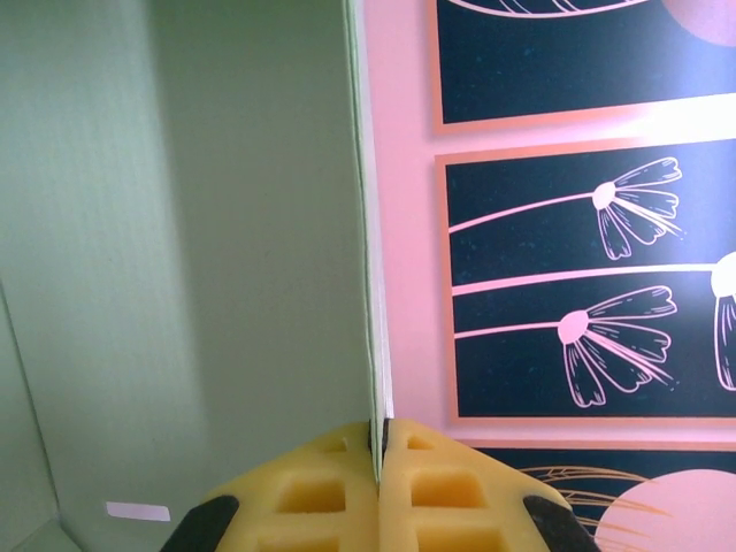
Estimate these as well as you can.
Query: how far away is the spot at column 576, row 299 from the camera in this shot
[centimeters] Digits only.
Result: 50.9
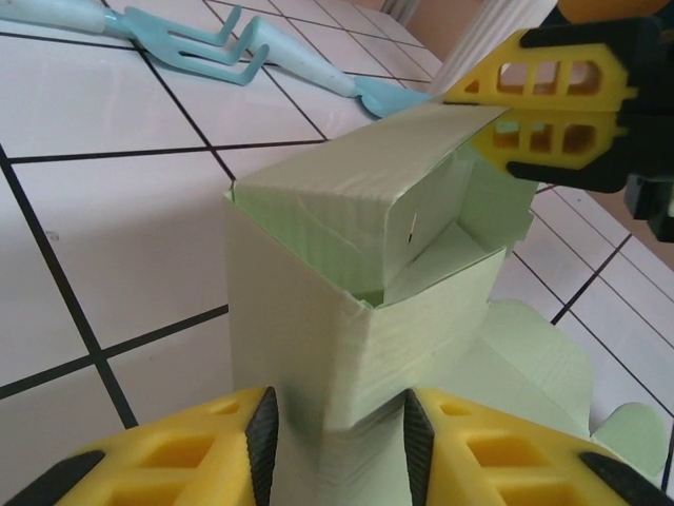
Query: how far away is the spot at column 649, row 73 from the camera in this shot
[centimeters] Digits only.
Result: 12.2
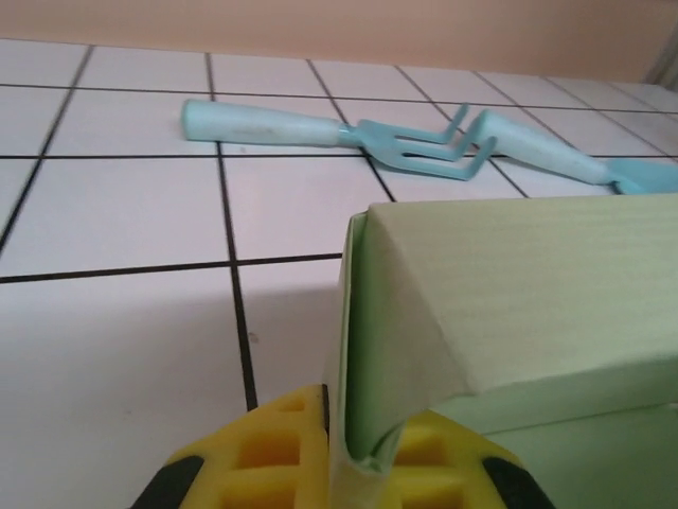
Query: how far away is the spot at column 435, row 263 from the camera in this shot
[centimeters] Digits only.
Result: 6.7
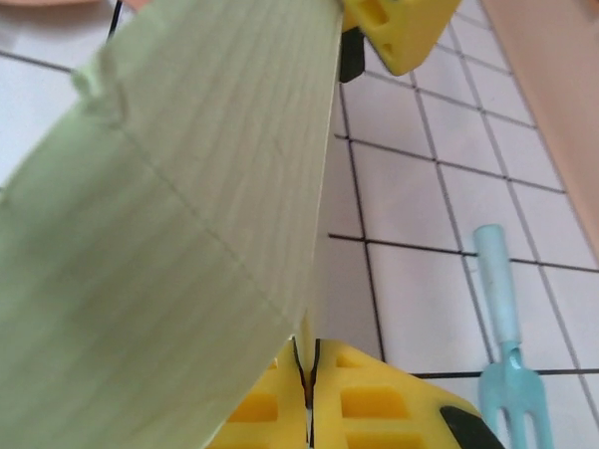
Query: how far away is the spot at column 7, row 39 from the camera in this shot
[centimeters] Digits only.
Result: 25.7
